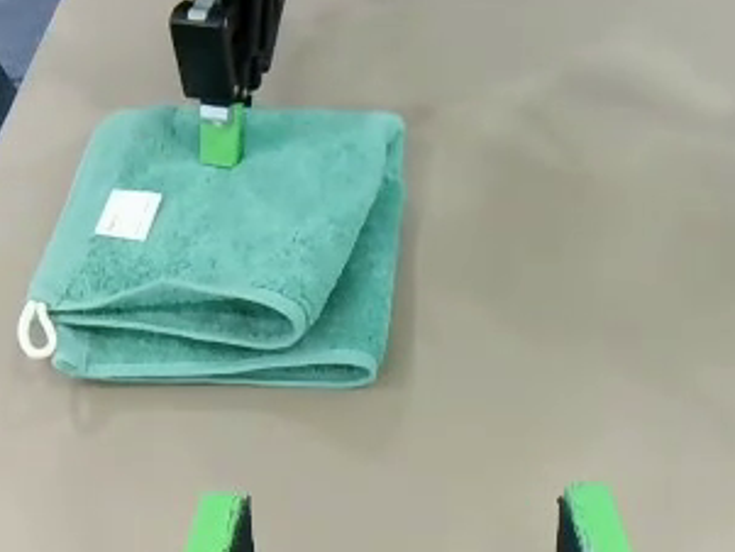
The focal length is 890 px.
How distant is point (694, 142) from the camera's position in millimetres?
512

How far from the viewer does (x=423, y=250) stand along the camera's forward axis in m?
0.475

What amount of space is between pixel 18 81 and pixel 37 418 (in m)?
1.763

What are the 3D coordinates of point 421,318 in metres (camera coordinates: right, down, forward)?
(0.027, 0.022, 0.450)

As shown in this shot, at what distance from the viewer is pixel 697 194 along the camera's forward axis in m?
0.489

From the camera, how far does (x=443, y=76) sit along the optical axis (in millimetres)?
556

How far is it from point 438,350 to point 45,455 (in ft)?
0.667

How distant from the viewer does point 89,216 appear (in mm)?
478

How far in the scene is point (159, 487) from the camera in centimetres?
40.2

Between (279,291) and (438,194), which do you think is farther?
(438,194)

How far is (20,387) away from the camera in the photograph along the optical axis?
0.439 m

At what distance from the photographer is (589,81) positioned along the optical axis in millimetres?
547

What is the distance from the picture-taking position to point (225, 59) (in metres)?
0.431

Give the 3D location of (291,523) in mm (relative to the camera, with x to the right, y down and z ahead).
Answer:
(-35, 112, 389)

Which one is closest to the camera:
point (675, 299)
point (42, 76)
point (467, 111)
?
point (675, 299)

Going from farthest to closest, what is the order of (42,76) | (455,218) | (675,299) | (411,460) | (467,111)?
1. (42,76)
2. (467,111)
3. (455,218)
4. (675,299)
5. (411,460)

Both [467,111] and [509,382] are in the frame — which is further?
[467,111]

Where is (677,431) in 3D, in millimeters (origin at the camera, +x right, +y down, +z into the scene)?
(148, 74, 402)

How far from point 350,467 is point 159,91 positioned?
295 mm

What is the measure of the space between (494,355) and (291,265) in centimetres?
11.1

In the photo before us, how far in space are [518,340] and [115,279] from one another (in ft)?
0.688

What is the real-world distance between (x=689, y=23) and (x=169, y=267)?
1.294 feet

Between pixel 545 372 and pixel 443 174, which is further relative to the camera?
pixel 443 174
